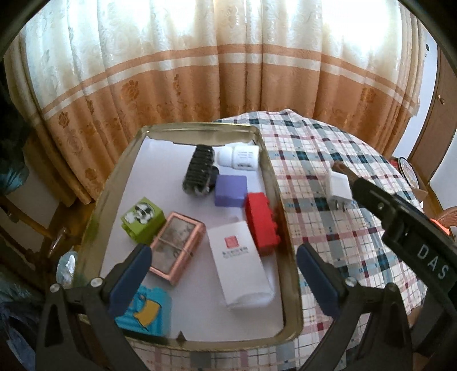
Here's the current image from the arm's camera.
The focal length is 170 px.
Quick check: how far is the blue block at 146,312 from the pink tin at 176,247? about 0.071 m
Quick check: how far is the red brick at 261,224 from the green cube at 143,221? about 0.117 m
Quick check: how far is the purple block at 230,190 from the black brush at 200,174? about 0.040 m
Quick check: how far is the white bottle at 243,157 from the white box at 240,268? about 0.141 m
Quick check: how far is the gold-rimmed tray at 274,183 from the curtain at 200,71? about 0.474 m
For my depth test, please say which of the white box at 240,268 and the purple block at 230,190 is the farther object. the purple block
